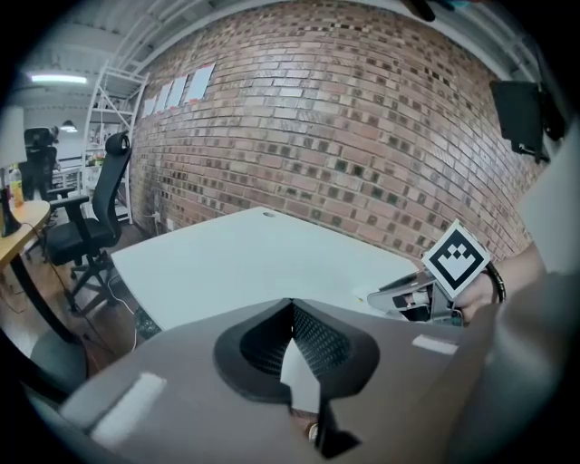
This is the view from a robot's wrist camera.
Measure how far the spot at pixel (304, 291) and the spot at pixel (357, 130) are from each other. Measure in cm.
64.7 cm
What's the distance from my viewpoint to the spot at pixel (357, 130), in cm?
47.1 cm
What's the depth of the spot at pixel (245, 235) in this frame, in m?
0.350 m
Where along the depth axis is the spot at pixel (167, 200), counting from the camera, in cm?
89.8 cm
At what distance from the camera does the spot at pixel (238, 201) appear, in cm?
71.5 cm
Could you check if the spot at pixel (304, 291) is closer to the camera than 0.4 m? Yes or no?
Yes
